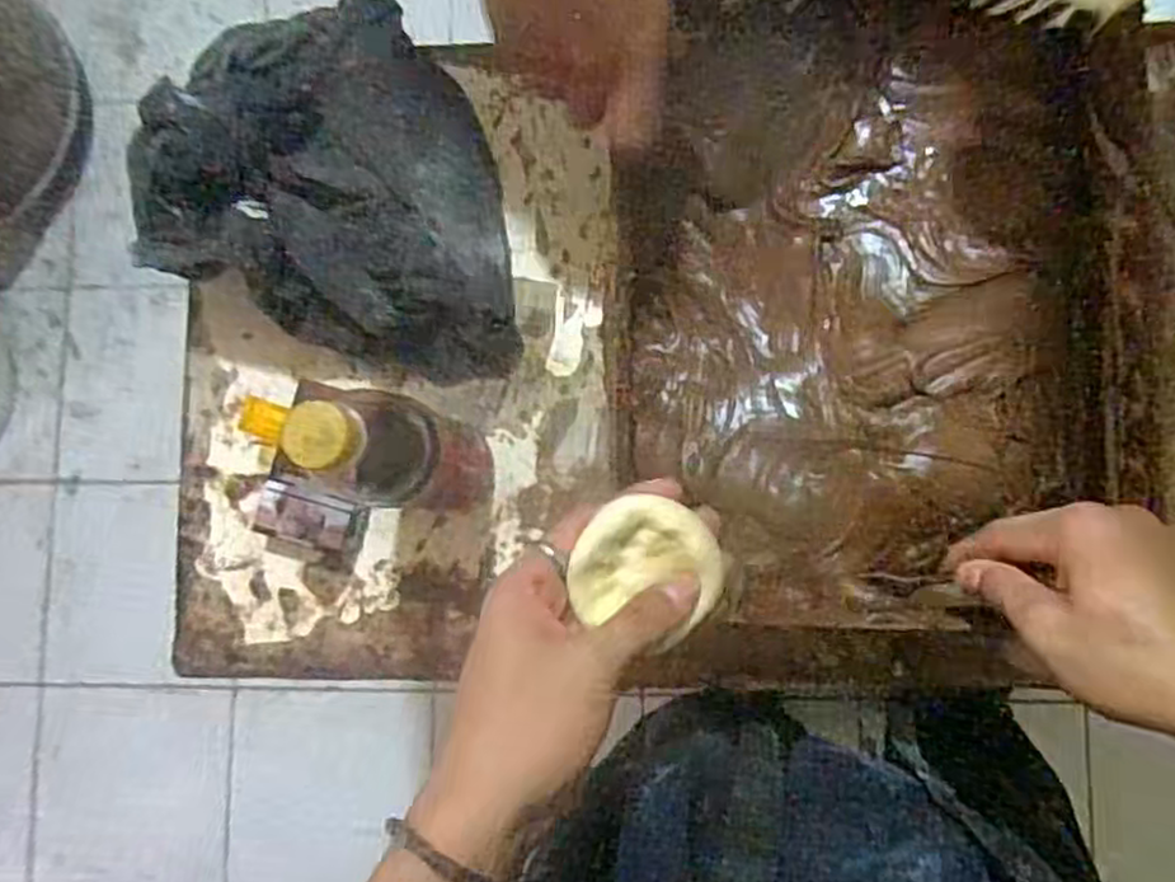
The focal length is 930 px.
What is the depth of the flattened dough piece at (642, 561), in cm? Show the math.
Endpoints: (565, 568), (728, 569)
Real span ≈ 6.8 cm
Span in pixels = √((728 − 565)² + (569 − 568)²) = 163 px
Distance from the camera = focal length × real span / span in pixels = 930 × 6.8 / 163 = 38.8 cm
